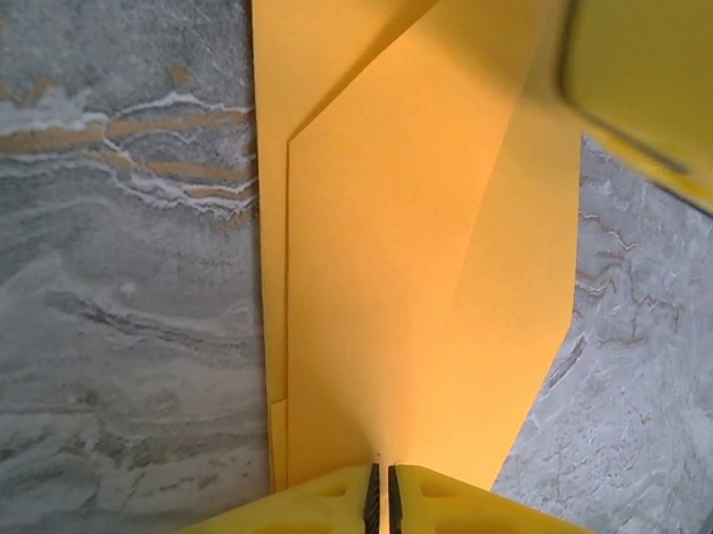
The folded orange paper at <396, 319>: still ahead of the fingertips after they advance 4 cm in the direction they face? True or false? false
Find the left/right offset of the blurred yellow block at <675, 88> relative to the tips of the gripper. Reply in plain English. It comes to 3.2 cm to the right.
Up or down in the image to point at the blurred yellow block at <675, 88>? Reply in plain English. That's a move up.
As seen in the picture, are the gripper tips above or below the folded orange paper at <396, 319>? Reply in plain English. In the picture, the gripper tips are below the folded orange paper at <396, 319>.
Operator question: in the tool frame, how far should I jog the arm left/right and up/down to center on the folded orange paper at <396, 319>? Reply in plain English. Go 0.2 cm to the right and 2.7 cm up.
